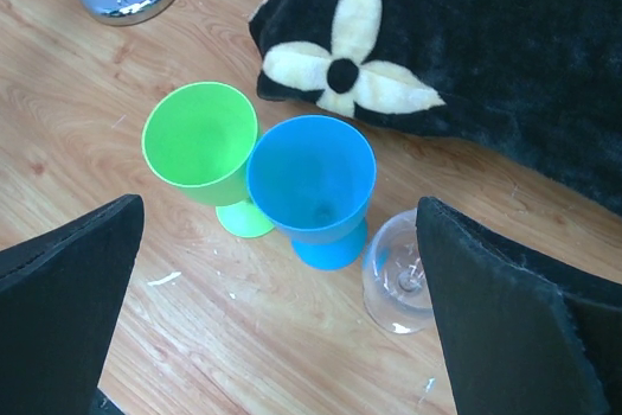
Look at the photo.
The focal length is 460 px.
### Would turning the camera right reduce the error in centring the green cup near 202,132?
no

### Suppose I rotate this shot 90° clockwise to make it portrait. Will the green cup near 202,132 sit lower or higher in the frame than the blue cup near 313,165?
higher

